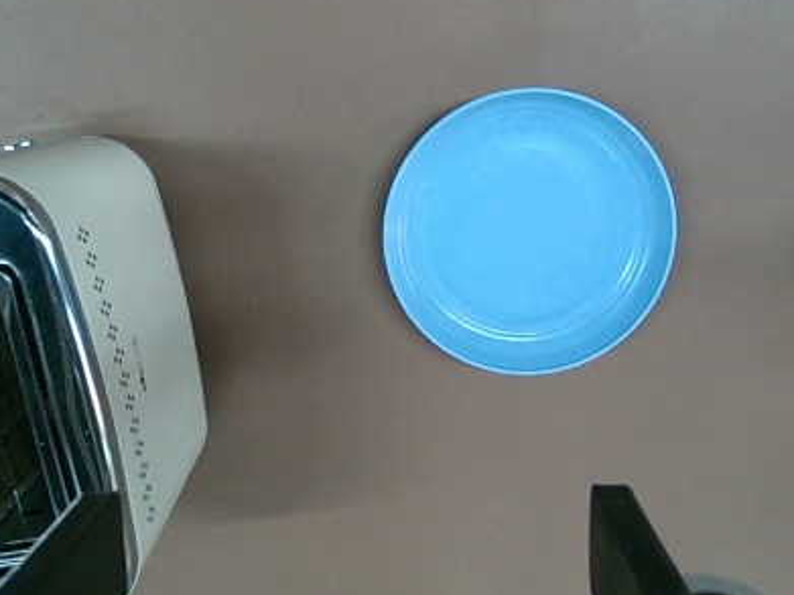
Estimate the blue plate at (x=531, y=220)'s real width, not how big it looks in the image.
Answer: About 19.7 cm
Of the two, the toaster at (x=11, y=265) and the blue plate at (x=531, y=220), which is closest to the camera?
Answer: The toaster
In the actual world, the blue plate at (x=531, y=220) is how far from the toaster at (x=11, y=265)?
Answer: About 32.4 cm
